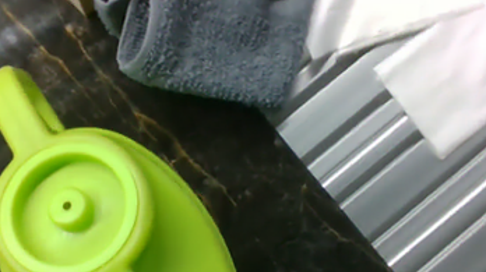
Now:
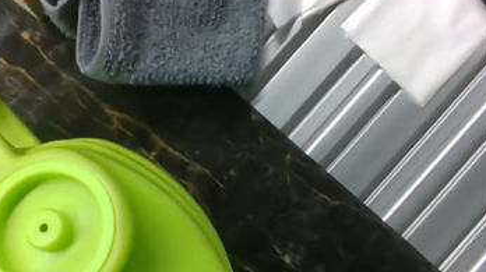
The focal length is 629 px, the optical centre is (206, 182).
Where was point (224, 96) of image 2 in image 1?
[250, 118]
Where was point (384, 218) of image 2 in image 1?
[389, 263]
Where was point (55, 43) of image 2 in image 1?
[96, 40]
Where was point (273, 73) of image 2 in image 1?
[301, 102]
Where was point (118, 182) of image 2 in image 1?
[145, 173]
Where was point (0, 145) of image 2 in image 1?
[37, 121]
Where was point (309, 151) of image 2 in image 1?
[325, 184]
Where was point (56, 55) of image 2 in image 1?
[95, 51]
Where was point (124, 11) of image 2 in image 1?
[172, 17]
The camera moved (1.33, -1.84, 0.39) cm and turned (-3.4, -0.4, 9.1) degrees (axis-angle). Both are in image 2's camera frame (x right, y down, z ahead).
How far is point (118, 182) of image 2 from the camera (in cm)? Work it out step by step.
Match in image 1: (145, 173)
Lens distortion: small
With the camera's turn undone = (145, 173) rotated by (3.4, 0.4, -9.1) degrees = (146, 145)
Disparity in y = 145 - 182 = -37 px
Pixels from centre = 145 - 182 = -37 px
Depth = (focal length * move down - pixels from centre * move ahead) / disparity = (629 * (-1.84) - (-37) * 0.39) / (-37) = (-1157.36 - (-14.43)) / (-37) = -1142.93 / (-37) = 30.9 cm
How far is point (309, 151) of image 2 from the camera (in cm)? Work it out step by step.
Match in image 1: (325, 184)
Lens distortion: small
With the camera's turn undone = (325, 184) rotated by (3.4, 0.4, -9.1) degrees = (326, 127)
Disparity in y = 127 - 151 = -24 px
Pixels from centre = 127 - 182 = -55 px
Depth = (focal length * move down - pixels from centre * move ahead) / disparity = (629 * (-1.84) - (-55) * 0.39) / (-24) = (-1157.36 - (-21.45)) / (-24) = -1135.91 / (-24) = 47.3 cm
